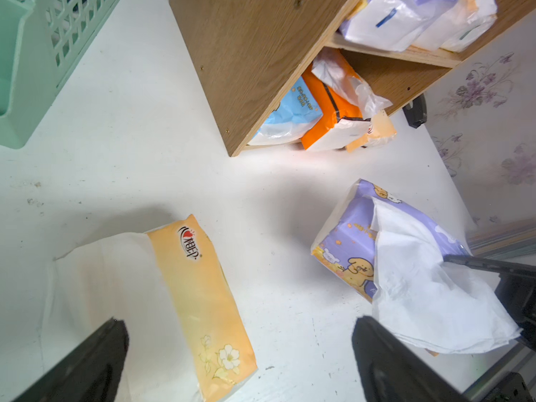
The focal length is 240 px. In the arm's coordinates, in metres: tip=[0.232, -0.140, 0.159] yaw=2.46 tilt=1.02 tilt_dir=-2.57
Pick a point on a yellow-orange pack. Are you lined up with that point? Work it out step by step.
Yellow-orange pack: at (200, 289)
Spot straight below the gripper: (182, 327)
Gap right in the picture ~ 0.011 m
Gap up in the picture ~ 0.024 m
Picture right, in the arm's axes = (cos(yaw), sin(yaw)) = (cos(2.46), sin(2.46)) = (-0.777, 0.630)
Picture up, in the arm's axes = (-sin(yaw), cos(yaw)) = (-0.630, -0.777)
Move = gap right * picture right + gap up * picture up = 0.011 * (-0.777, 0.630) + 0.024 * (-0.630, -0.777) = (-0.024, -0.012) m
Goal = tip + move = (0.232, -0.140) + (-0.024, -0.012) = (0.208, -0.152) m
Length of the move = sqrt((-0.024)**2 + (-0.012)**2) = 0.027 m
Lined up (within 0.02 m)? 0.027 >= 0.02, so no
